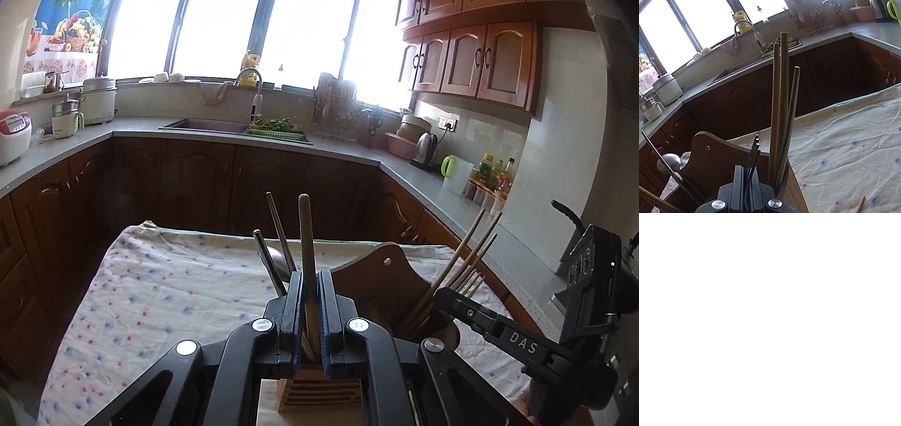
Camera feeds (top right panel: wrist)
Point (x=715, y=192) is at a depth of 17.6 centimetres.
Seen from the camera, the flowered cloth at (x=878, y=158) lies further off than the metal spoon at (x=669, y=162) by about 5.2 centimetres.
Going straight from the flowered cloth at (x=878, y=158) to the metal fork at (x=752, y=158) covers 24.3 centimetres.
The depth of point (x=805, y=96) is 118.9 centimetres.
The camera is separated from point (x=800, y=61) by 108.0 centimetres.
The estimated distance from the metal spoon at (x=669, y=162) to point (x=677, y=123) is 119.8 centimetres.
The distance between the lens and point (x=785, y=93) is 10.6 centimetres.
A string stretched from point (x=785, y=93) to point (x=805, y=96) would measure 111.3 centimetres.
